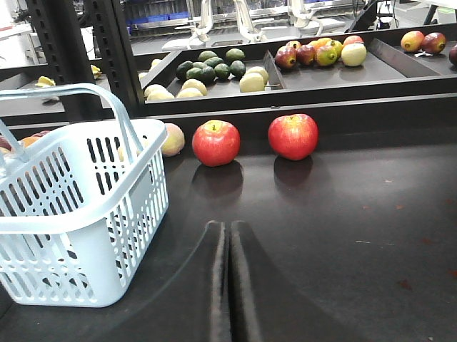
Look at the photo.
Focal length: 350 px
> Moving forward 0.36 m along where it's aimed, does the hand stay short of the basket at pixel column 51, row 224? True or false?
false
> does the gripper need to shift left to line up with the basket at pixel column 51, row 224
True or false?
true
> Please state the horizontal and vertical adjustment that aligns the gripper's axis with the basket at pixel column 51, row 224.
0.163 m to the left, 0.106 m down
